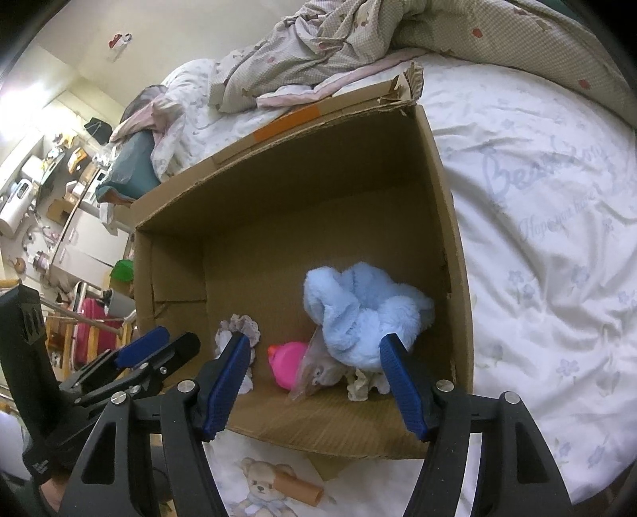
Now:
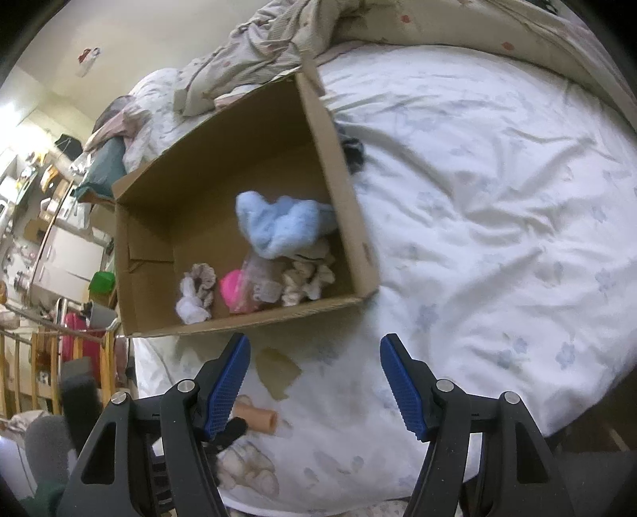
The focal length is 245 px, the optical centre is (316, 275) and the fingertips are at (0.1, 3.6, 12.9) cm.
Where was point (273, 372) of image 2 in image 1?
[325, 459]
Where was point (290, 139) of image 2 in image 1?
[371, 182]
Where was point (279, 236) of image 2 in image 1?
[365, 343]
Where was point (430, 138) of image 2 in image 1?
[526, 202]
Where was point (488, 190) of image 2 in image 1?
[577, 282]
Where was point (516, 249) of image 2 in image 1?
[589, 358]
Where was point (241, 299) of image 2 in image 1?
[299, 385]
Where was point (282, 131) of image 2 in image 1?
[364, 172]
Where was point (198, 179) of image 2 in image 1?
[242, 213]
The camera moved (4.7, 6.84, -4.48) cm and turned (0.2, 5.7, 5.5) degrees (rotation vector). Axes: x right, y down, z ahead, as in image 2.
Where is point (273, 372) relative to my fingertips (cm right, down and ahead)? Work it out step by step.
Match in image 1: (325, 459)
Lens distortion: too large to triangulate
Depth by eye ≈ 22.9 cm
Right of the camera ≈ -4.3 cm
Down from the camera ≈ 9.7 cm
From the fingertips = (right, down, depth) - fingertips = (-4.3, 9.7, 22.9) - (0.1, 3.6, 12.9) = (-4.4, 6.1, 10.0) cm
Is that point where the fingertips would close? no
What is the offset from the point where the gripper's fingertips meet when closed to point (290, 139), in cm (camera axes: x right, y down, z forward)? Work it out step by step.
Match in image 1: (371, 182)
Lens distortion: too large to triangulate
Depth by eye ≈ 23.7 cm
Right of the camera ≈ -2.9 cm
Down from the camera ≈ -14.9 cm
From the fingertips = (right, down, depth) - fingertips = (-2.9, -14.9, 23.7) - (0.1, 3.6, 12.9) = (-3.0, -18.5, 10.8) cm
Is that point where the fingertips would close? no
